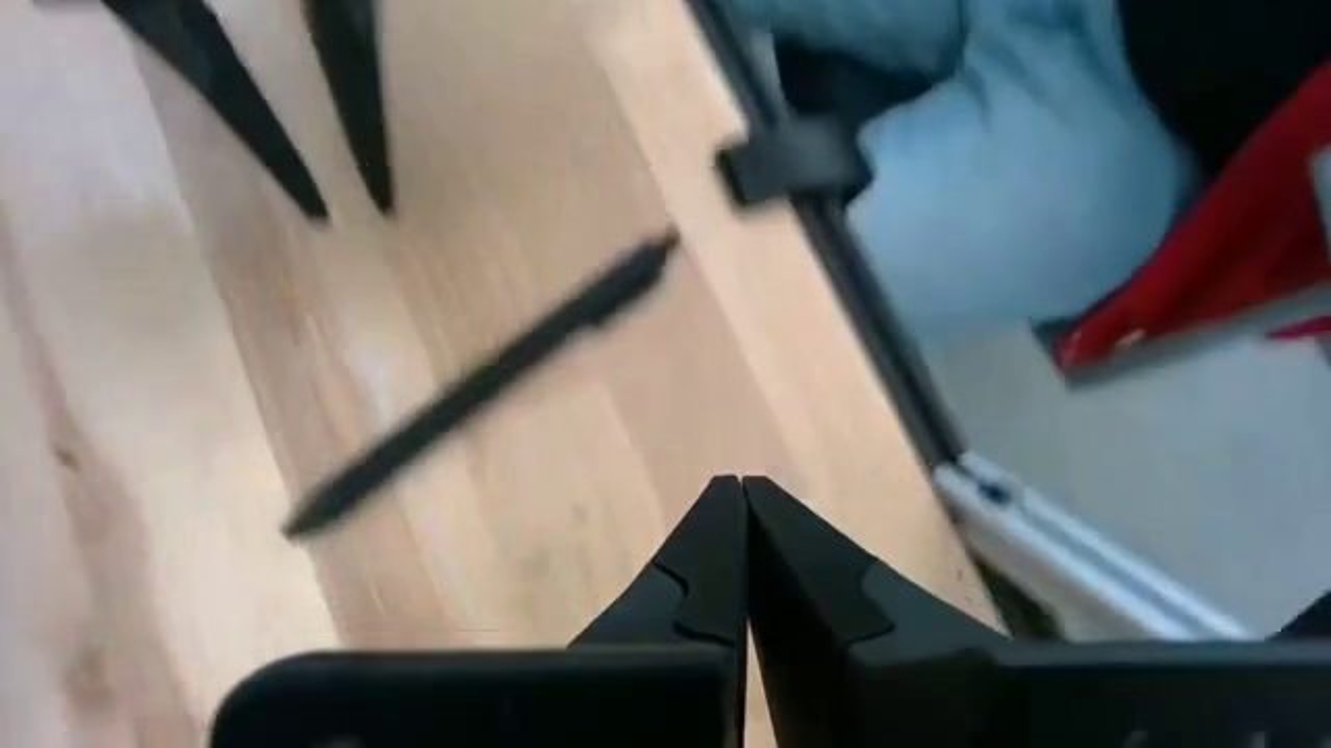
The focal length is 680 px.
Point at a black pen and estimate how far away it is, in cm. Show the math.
Position in the image: (627, 281)
Edges: (290, 535), (677, 241)
Apparent size = sqrt((677 - 290)**2 + (535 - 241)**2) = 486 px
Actual size ~ 14.4 cm
Distance = focal length * actual size / apparent size = 680 * 14.4 / 486 = 20.1 cm
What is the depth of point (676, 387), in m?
0.214
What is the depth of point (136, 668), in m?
0.159
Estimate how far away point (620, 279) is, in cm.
21.5
